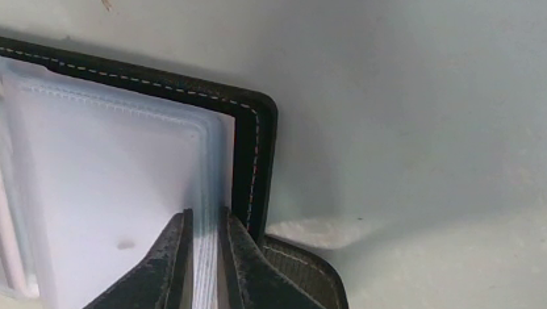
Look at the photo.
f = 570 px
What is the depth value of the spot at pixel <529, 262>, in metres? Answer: The spot at pixel <529, 262> sits about 0.13 metres away.
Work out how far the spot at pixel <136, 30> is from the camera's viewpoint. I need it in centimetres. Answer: It's roughly 13 centimetres from the lens.
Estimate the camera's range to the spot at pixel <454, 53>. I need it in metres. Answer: About 0.11 metres from the camera.
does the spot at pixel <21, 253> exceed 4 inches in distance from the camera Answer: yes
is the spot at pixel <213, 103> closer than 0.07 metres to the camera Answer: no
